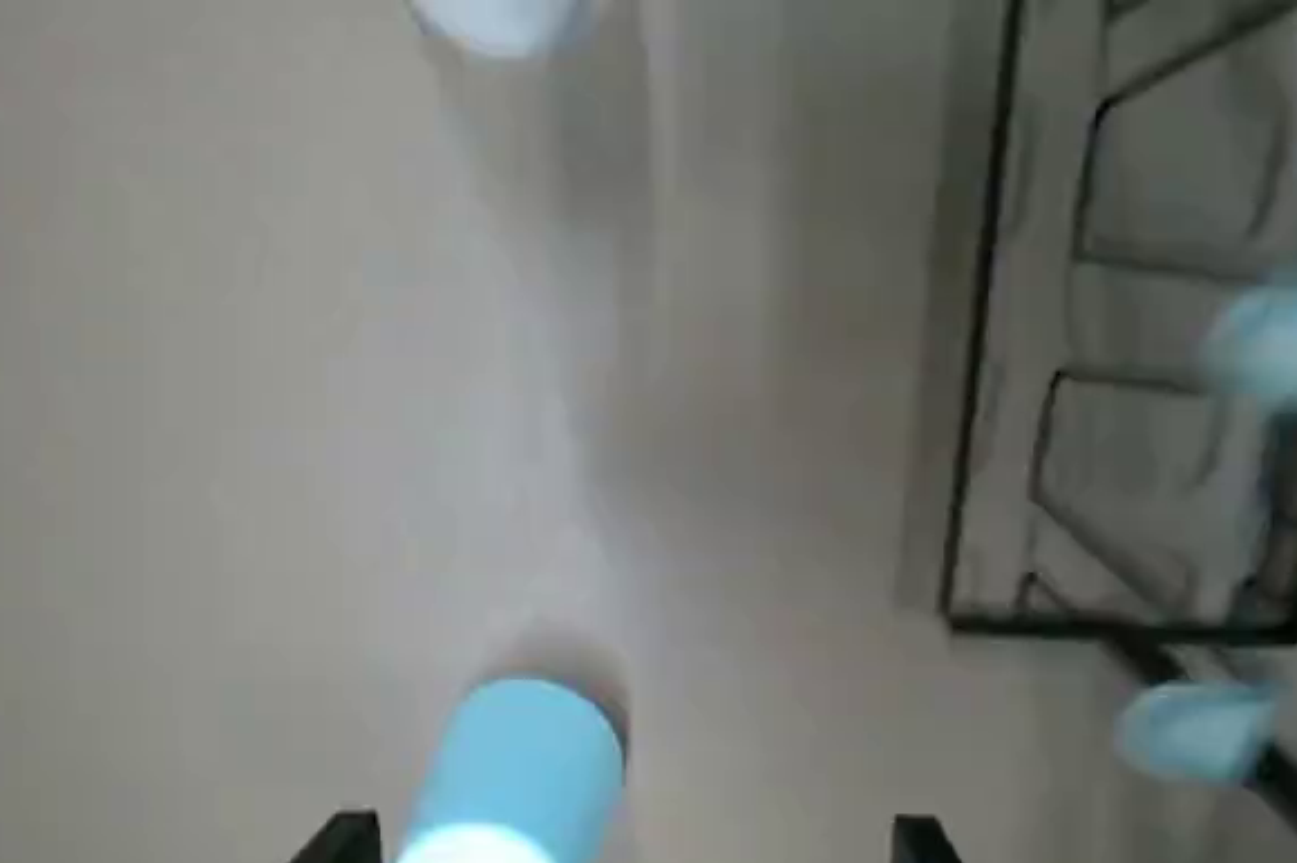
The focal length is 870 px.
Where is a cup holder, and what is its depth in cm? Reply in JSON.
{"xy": [1132, 403], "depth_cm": 30.0}
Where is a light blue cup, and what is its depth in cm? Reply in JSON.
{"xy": [506, 821], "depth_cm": 27.3}
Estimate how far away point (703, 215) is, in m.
0.288
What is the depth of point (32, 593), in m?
0.337
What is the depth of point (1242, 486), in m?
0.306
